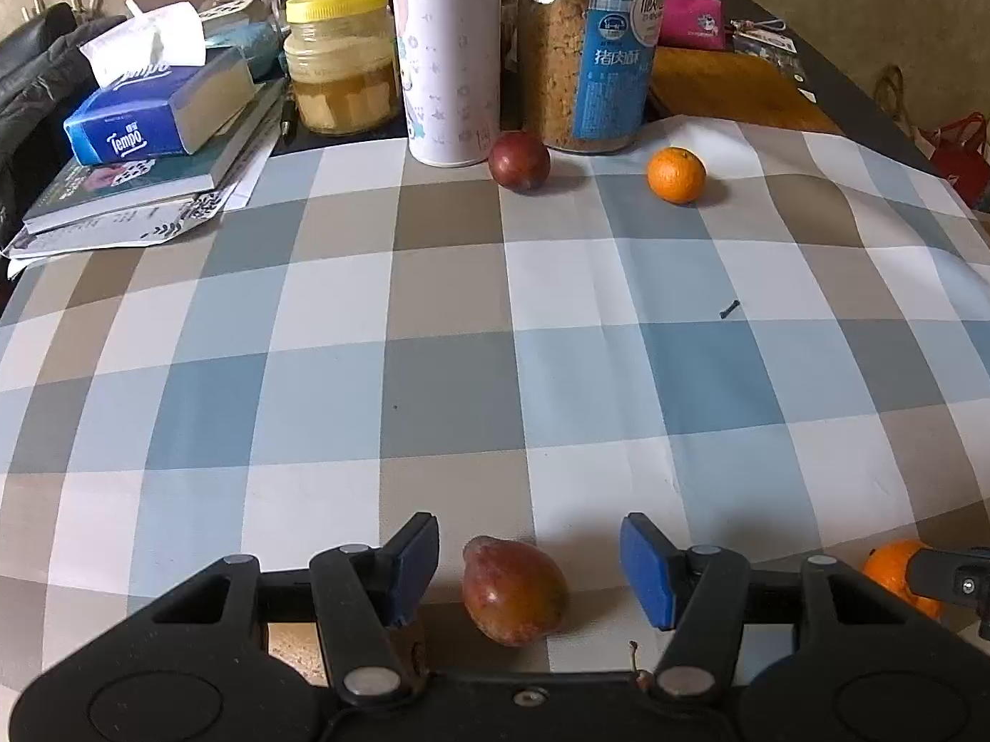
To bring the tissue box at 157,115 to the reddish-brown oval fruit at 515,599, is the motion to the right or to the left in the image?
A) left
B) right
B)
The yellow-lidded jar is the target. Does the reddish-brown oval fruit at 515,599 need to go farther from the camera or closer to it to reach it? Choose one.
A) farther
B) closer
A)
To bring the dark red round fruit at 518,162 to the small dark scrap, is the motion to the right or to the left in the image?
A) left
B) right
B)
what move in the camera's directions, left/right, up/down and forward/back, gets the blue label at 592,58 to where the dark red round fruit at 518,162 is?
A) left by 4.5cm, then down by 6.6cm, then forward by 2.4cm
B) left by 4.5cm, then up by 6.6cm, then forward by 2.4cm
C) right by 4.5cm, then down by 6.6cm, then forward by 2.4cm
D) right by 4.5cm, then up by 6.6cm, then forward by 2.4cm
A)
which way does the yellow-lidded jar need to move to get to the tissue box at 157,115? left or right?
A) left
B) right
A)
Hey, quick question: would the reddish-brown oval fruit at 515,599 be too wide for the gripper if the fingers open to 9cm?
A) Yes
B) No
B)
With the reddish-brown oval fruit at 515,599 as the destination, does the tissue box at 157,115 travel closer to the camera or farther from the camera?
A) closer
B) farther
A)
